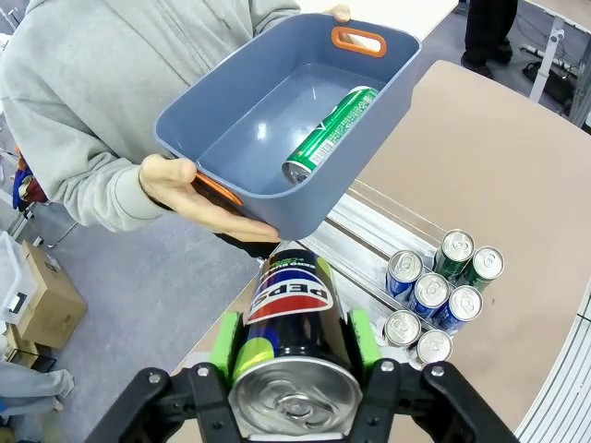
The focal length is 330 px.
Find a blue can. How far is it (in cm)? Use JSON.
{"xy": [404, 265], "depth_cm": 46.6}
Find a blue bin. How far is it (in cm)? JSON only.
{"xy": [238, 122], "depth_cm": 46.4}
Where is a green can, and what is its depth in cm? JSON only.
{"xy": [319, 143], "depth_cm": 34.3}
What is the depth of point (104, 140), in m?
0.446
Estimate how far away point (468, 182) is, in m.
0.645
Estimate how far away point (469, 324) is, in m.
0.528
